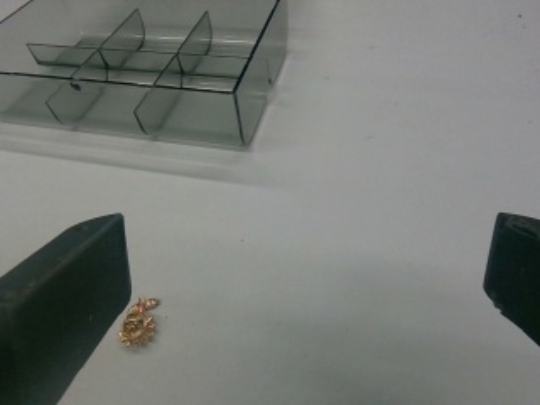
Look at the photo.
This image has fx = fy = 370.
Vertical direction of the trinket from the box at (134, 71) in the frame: down
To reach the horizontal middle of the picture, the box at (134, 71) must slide right.
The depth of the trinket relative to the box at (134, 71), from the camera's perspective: closer.
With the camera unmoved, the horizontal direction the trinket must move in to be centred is right.
